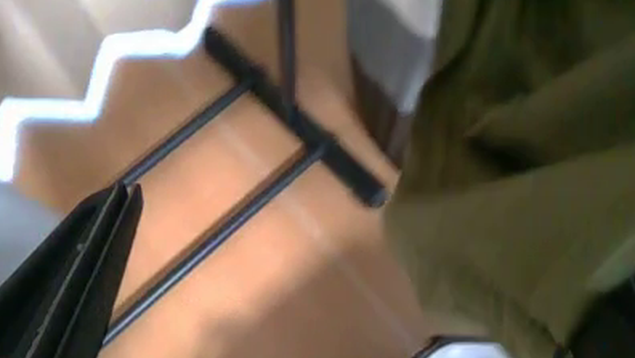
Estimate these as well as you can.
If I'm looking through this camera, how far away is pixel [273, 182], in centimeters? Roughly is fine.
75
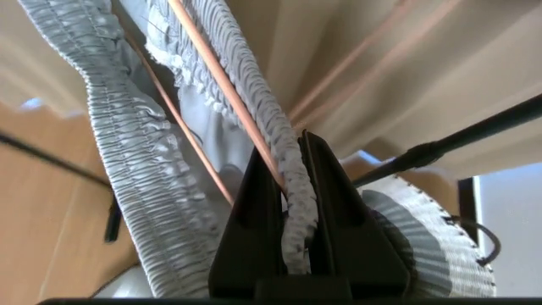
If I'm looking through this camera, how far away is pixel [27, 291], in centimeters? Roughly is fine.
90
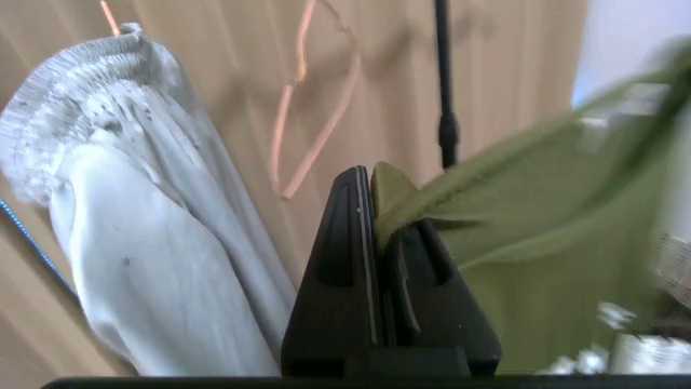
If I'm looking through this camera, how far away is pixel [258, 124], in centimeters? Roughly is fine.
62
